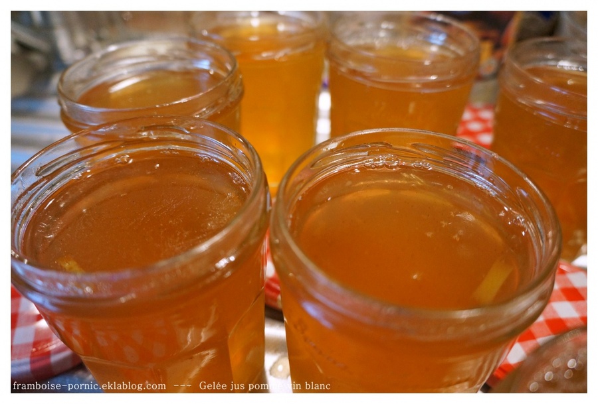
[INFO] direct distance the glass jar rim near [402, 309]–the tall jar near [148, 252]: 7.4 centimeters.
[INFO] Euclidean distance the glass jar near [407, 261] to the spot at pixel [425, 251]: 0.7 centimeters.
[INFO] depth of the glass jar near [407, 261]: 17.4 centimeters.
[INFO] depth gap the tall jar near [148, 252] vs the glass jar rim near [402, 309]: 2.9 centimeters.
